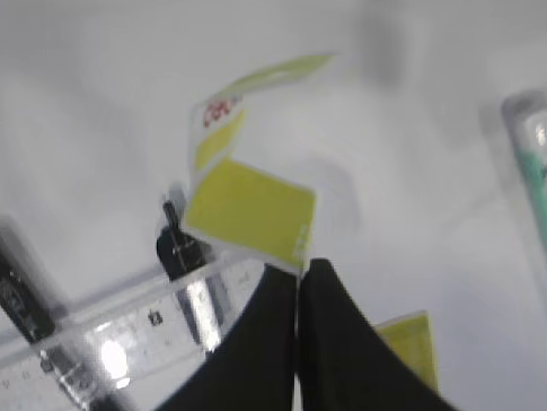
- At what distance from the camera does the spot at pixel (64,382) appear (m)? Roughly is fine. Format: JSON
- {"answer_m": 0.25}
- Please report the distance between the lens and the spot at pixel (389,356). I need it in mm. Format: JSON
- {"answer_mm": 82}
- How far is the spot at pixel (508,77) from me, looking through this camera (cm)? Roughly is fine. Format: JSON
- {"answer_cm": 19}
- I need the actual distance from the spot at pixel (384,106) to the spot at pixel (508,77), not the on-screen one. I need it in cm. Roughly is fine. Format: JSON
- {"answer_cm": 4}
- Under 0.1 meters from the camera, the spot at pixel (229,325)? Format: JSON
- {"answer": false}
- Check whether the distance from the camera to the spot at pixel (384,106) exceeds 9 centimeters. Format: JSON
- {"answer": true}
